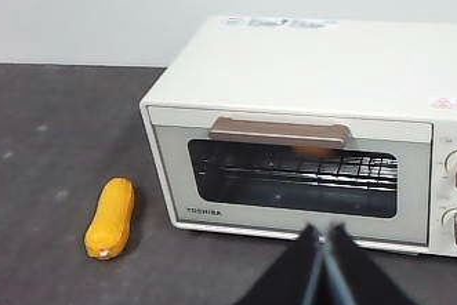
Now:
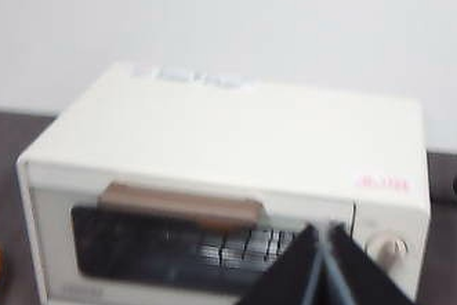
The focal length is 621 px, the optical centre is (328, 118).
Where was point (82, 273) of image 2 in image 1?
[202, 196]
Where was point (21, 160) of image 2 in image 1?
[142, 104]
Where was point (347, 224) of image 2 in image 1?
[425, 143]
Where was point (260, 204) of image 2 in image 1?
[346, 129]
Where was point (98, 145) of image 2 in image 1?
[205, 86]
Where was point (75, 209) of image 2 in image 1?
[191, 142]
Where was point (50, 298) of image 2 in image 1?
[179, 218]
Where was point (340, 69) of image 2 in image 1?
[420, 1]
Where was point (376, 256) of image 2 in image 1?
[453, 170]
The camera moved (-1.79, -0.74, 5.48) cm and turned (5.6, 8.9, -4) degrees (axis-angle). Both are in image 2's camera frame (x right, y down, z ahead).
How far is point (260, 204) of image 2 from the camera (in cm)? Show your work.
Same point in image 1: (346, 129)
Lens distortion: small
Without the rotation = (346, 129) rotated by (-5.6, -8.9, 4) degrees = (246, 188)
Disparity in y = 188 - 204 = -16 px
Pixels from centre = 188 - 118 = 70 px
Depth = (focal length × move down - pixels from centre × move ahead) / disparity = (621 × (-0.74) - 70 × 5.48) / (-16) = (-459.54 - 383.6) / (-16) = -843.14 / (-16) = 52.7 cm
